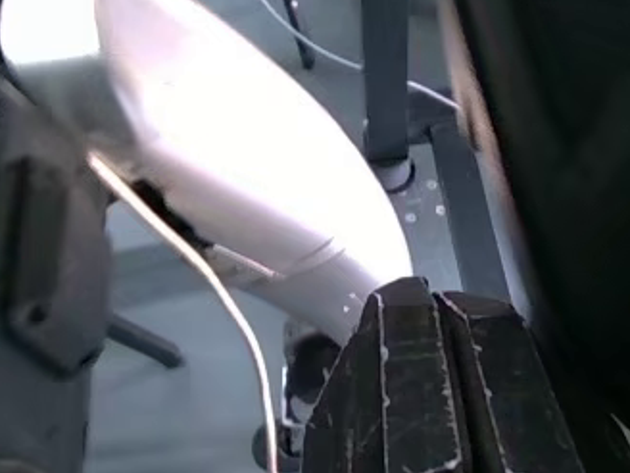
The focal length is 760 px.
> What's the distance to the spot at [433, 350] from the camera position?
8 centimeters
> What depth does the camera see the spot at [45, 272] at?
21 centimeters
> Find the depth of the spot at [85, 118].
31 centimeters
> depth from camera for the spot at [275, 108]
37 centimeters
